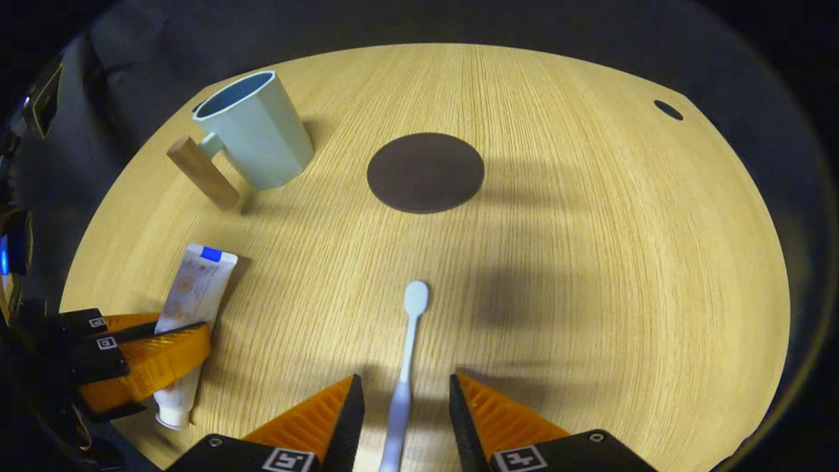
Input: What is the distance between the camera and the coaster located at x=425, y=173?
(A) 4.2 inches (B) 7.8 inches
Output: B
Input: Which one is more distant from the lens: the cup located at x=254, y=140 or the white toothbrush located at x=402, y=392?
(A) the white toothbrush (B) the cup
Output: B
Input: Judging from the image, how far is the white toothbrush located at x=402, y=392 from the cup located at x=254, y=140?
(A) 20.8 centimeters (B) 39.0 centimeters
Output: A
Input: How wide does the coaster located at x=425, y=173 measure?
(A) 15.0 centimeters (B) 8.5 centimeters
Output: B
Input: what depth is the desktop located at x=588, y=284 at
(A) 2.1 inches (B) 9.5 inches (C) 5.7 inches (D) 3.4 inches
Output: C
